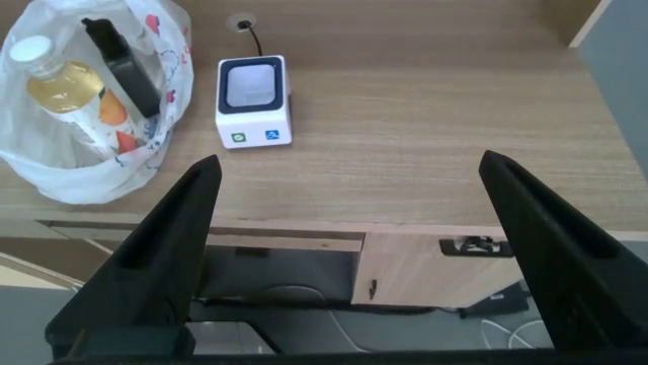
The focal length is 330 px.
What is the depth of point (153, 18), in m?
0.466
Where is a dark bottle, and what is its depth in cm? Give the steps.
Pixel: (119, 60)
Edges: (111, 72), (135, 57)
Size in the image = √((135 - 111)² + (72 - 57)²) = 28 px
Physical size ≈ 3.7 cm
Depth = focal length · physical size / size in the image = 330 · 3.7 / 28 = 43.6 cm
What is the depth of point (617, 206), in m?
0.415
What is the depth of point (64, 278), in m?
0.967
